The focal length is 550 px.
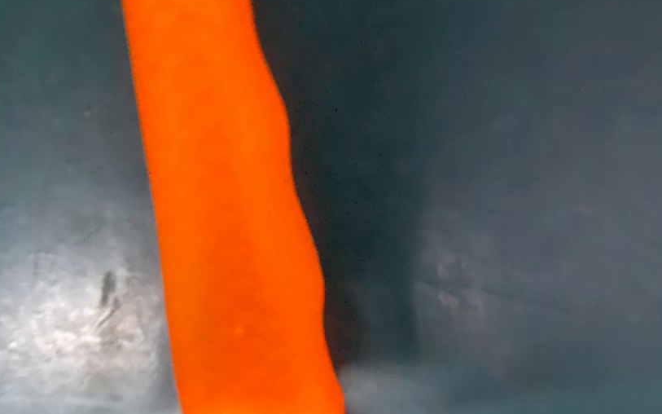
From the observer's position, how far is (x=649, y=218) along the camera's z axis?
0.359 ft

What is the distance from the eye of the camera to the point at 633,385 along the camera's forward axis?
121 mm

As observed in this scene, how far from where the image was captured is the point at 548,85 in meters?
0.100

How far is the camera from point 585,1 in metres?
0.097

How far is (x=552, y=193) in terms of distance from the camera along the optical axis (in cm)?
10.6

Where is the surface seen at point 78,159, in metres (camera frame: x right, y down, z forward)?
(-0.045, -0.008, 0.094)

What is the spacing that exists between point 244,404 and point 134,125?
0.048 meters

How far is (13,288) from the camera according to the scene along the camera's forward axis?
100mm

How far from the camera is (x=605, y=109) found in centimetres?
10.2

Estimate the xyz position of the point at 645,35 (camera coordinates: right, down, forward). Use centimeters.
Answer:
(5.1, -2.6, 9.9)

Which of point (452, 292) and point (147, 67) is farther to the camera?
point (452, 292)

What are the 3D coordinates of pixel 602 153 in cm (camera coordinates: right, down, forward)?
(4.8, -0.8, 10.5)

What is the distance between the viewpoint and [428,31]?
0.095m

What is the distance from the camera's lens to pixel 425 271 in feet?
0.354

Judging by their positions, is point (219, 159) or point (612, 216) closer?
point (219, 159)

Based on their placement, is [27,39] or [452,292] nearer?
[27,39]

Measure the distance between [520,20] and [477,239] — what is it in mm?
36

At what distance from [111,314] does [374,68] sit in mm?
66

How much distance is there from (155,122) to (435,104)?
0.047 meters

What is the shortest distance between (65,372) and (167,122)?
5.9cm
